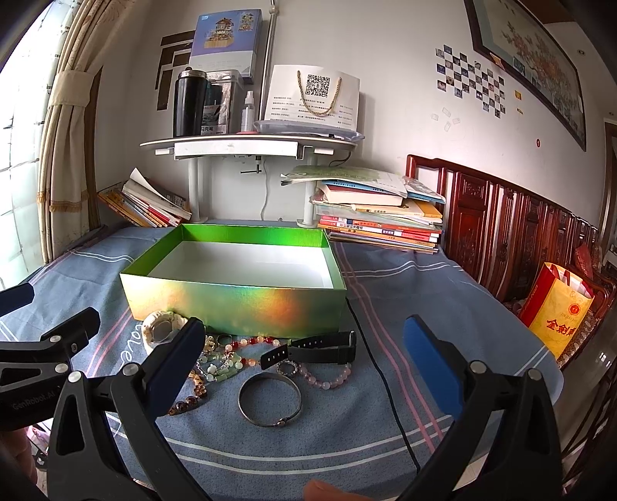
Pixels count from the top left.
Which object lies further away from the lens, the spot at [162, 231] or the spot at [302, 324]? The spot at [162, 231], I'd say.
How far off is the spot at [314, 120] from the spot at [302, 324]? It comes to 49.7cm.
The spot at [314, 120]: how much farther than the spot at [210, 366]? Just about 32.3cm.
Work out how far the spot at [391, 400] is from the camera's viewpoint. 19.0cm from the camera.
